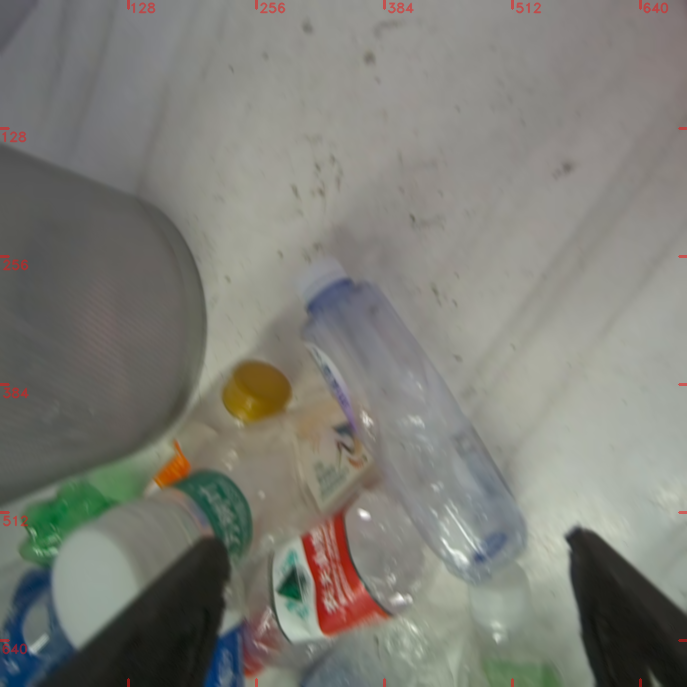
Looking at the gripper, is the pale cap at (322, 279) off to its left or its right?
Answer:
Left, as far as I can tell.
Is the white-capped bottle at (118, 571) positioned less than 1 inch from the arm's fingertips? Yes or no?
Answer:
No
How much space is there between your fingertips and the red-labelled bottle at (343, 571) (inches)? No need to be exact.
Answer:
5 inches, roughly.
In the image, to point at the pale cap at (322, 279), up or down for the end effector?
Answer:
In the picture, up.
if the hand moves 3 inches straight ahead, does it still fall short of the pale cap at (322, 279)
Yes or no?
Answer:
Yes
